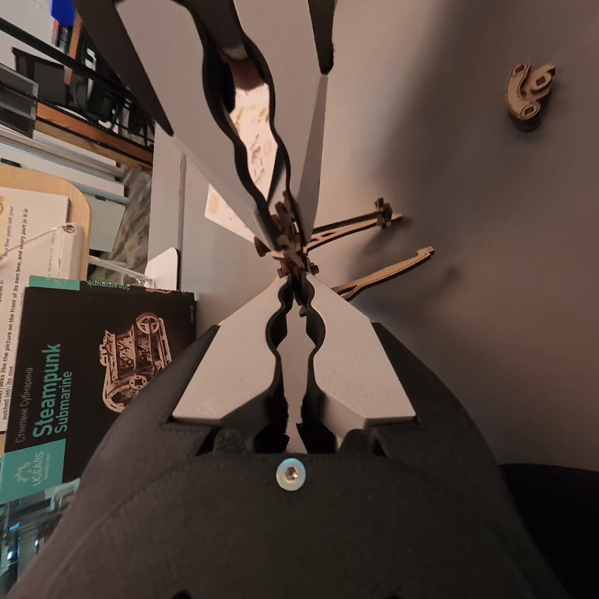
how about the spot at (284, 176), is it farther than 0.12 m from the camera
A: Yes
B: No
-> A: Yes
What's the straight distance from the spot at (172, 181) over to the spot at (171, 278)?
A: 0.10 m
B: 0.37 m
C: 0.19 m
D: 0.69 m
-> C: 0.19 m
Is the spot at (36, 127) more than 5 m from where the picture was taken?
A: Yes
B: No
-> B: No
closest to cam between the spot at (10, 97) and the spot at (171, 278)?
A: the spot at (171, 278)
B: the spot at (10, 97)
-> A: the spot at (171, 278)
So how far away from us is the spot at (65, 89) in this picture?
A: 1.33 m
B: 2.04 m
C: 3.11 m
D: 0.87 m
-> B: 2.04 m
